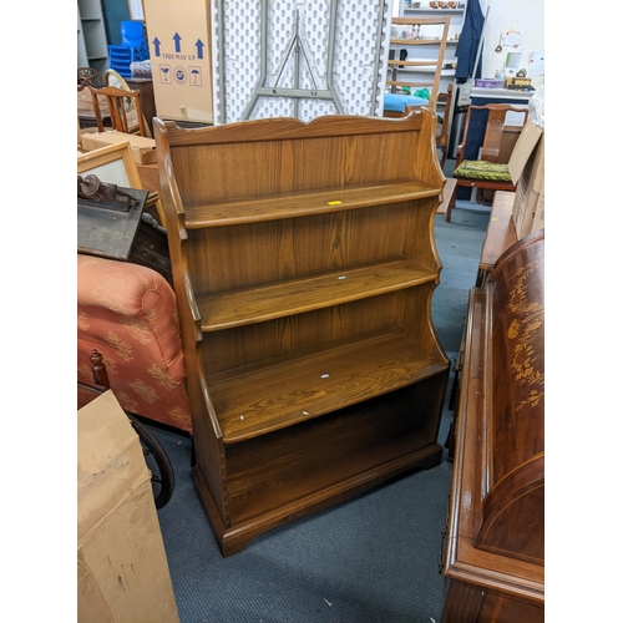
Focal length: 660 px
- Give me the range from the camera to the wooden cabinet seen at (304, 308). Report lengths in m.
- From the lens, the wooden cabinet seen at (304, 308) is about 1.911 metres away.
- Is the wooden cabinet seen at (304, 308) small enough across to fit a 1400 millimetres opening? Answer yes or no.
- Yes.
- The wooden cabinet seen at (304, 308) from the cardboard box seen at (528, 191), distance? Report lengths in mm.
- distance from the wooden cabinet seen at (304, 308) to the cardboard box seen at (528, 191) is roughly 1023 millimetres
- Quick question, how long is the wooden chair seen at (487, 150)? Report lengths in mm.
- Measured along its longest side, the wooden chair seen at (487, 150) is about 864 millimetres.
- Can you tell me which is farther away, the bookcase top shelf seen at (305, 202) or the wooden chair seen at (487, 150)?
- Of the bookcase top shelf seen at (305, 202) and the wooden chair seen at (487, 150), the one with the larger depth is the wooden chair.
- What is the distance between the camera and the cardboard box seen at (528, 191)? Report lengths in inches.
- Looking through the camera, the cardboard box seen at (528, 191) is about 93.9 inches away.
